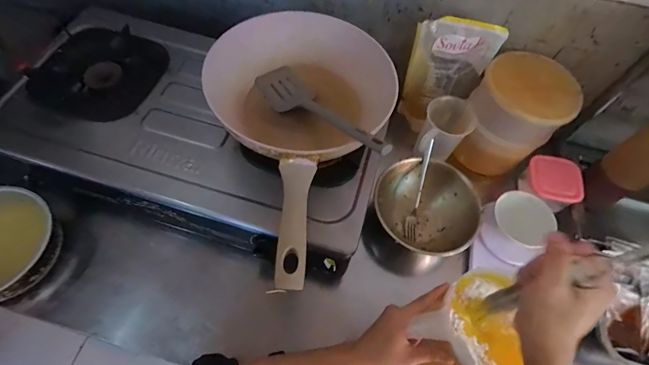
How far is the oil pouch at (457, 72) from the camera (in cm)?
68.4
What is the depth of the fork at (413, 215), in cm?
66.6
